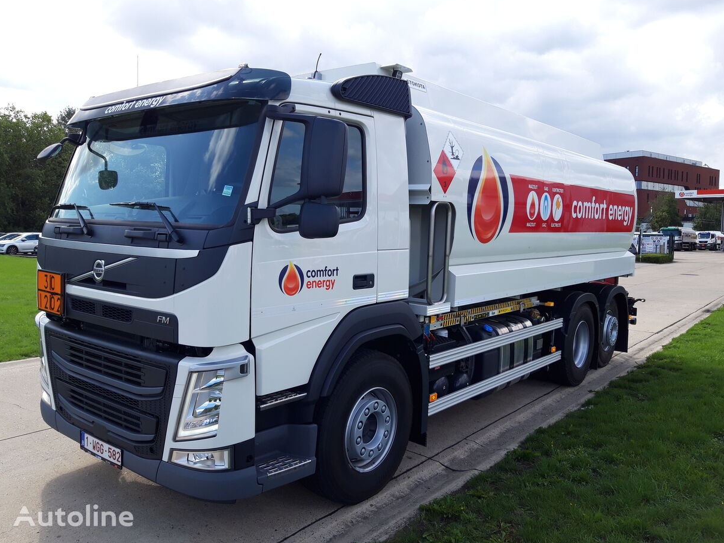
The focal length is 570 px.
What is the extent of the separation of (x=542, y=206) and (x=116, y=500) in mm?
4909

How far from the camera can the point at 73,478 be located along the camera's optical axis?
4396mm

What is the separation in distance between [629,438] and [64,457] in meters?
5.00

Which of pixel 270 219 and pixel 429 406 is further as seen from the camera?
pixel 429 406

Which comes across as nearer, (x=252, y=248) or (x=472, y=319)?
(x=252, y=248)

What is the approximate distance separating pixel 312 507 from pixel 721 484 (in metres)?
3.12

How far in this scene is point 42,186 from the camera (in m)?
53.7

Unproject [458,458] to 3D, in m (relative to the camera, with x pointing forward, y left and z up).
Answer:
(5.06, -0.85, -1.65)

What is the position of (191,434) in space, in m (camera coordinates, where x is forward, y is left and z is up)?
(3.18, 0.95, -0.90)

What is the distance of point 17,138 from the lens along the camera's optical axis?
53.6 meters

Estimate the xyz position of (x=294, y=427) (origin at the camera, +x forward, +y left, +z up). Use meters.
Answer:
(3.61, 0.43, -0.98)

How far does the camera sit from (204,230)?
315cm

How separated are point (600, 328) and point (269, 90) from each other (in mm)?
6481

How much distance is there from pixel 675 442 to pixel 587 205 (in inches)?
128

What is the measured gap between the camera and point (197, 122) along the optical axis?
3.51m

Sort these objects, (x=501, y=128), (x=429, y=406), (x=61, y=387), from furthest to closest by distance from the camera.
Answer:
(x=501, y=128) → (x=429, y=406) → (x=61, y=387)

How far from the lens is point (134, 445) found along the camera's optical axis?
3403 millimetres

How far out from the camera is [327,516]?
3.97 m

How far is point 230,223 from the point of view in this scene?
3181 millimetres

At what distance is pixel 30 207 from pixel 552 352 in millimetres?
59355

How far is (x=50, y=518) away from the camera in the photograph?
151 inches

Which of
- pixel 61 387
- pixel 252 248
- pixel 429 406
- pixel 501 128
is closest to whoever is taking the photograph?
pixel 252 248

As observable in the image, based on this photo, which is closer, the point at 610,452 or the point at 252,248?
the point at 252,248
